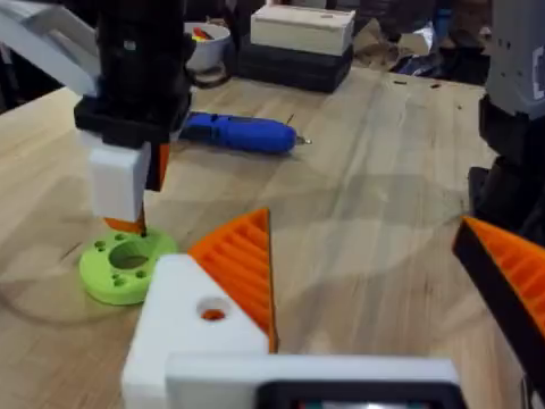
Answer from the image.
<question>what is distance of pixel (75,166) to the camera
Use cm.</question>
<answer>53.6 cm</answer>
<question>Estimate the camera's range to pixel (72,30). Use cm.</question>
<answer>30.4 cm</answer>
<question>Pixel (225,202) farther than pixel (58,319) by, in cm?</question>
<answer>14.8 cm</answer>
<question>How far does the camera sit from pixel (133,126), in cm?</question>
<answer>27.8 cm</answer>
<question>Tell me the distance between pixel (58,319) and pixel (75,166). Use cm.</question>
<answer>25.7 cm</answer>
<question>Range to pixel (320,335), in cm?</question>
<answer>34.2 cm</answer>
<question>What distance is there between pixel (103,323) and pixel (72,30), in cm?</question>
<answer>23.0 cm</answer>
<question>Work out how far pixel (103,323) is from the camera's viewpoint. Use cm.</question>
<answer>33.9 cm</answer>
